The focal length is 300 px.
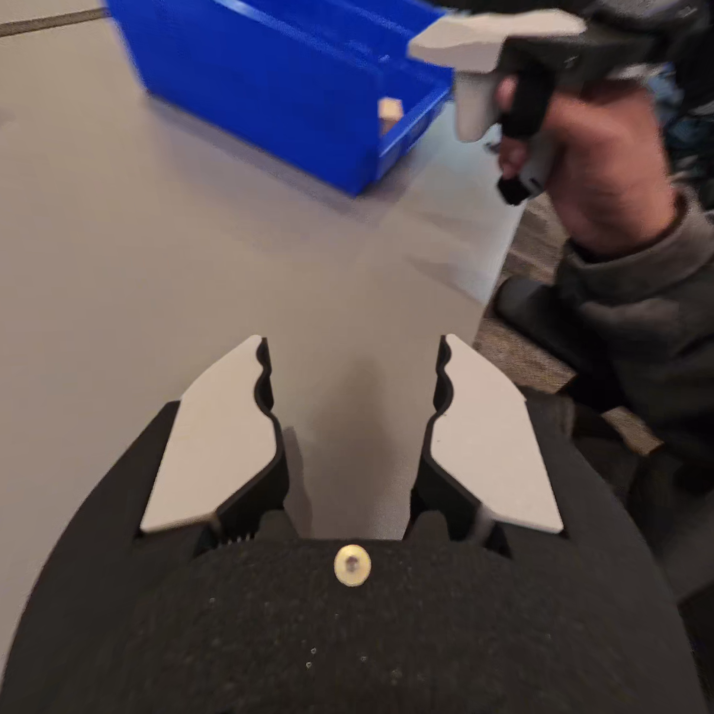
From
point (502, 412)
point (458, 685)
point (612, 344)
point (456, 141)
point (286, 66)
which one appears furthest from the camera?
point (456, 141)

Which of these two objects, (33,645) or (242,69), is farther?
(242,69)

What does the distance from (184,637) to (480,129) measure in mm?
281

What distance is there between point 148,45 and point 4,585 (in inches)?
16.46

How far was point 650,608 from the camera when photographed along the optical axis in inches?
1.87

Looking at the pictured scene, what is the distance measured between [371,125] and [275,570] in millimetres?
290

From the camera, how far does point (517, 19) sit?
0.17 metres

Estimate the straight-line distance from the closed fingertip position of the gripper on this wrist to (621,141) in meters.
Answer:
0.21

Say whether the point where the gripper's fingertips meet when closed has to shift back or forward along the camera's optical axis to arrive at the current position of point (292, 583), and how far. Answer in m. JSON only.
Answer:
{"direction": "back", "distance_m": 0.096}

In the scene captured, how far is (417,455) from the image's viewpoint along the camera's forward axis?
0.19 m

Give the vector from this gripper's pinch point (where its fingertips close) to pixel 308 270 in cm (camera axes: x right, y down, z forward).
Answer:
(-3.9, -6.2, 10.4)

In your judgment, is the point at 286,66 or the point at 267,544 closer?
the point at 267,544

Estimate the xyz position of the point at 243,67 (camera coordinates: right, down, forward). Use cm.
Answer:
(-9.4, -24.1, 24.9)

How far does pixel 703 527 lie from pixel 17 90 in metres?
0.63

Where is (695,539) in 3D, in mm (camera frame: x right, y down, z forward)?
(189, 102, 167)

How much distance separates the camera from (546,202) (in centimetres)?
177.9

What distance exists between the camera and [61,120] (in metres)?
0.28

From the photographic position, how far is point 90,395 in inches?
6.73

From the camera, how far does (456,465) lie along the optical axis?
70 mm

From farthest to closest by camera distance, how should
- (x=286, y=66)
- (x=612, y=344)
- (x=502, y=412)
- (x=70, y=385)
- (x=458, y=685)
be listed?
(x=612, y=344) → (x=286, y=66) → (x=70, y=385) → (x=502, y=412) → (x=458, y=685)

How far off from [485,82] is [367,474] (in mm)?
252

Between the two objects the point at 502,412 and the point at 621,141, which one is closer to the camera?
the point at 502,412

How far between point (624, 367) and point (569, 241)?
13.0 cm

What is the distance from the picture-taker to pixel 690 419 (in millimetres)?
254

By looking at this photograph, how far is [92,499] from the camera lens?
62 millimetres

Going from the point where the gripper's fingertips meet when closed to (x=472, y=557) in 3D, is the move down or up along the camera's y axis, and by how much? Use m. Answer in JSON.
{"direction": "down", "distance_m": 0.043}

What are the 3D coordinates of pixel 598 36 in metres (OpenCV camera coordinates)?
(0.125, -0.166, 0.155)
